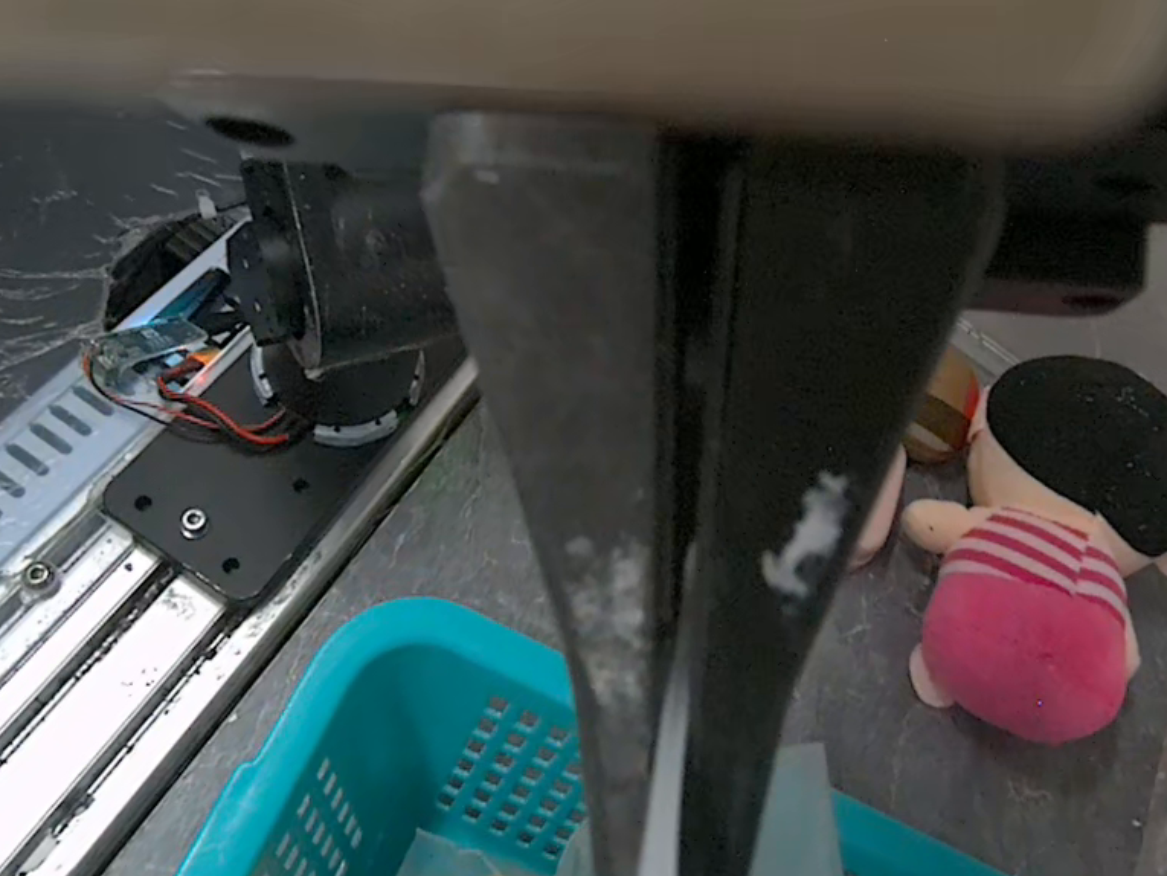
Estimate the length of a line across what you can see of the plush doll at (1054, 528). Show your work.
Real span: about 17.3 cm
Opposite edges: (961, 706), (1136, 374)
Span in pixels = sqrt((1136 - 961)^2 + (706 - 374)^2) = 375 px
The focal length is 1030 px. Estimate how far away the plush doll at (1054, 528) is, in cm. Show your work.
Distance = focal length * real span / span in pixels = 1030 * 17.3 / 375 = 47.5 cm
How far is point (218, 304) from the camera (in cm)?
43.1
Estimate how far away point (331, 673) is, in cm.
29.2
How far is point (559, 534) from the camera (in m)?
0.085
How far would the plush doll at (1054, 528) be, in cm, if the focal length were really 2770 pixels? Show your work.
Distance = focal length * real span / span in pixels = 2770 * 17.3 / 375 = 127.8 cm
